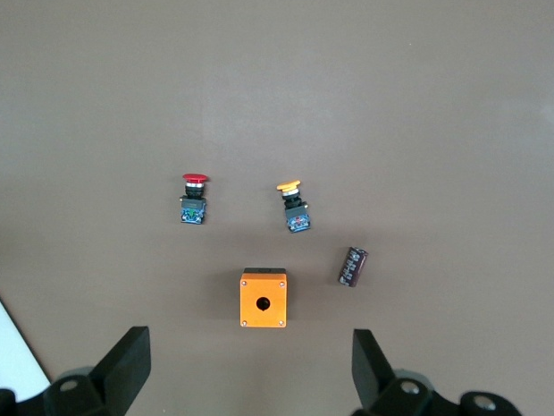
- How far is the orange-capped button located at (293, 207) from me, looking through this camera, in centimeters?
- 55 cm from the camera.
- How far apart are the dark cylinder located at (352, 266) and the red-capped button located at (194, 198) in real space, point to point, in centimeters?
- Estimated: 28 cm.
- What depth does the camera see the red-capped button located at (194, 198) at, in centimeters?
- Depth: 56 cm.
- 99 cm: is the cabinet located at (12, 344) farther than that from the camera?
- no
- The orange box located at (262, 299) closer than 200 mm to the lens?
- no
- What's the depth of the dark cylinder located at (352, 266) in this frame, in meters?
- Somewhere near 0.56 m.
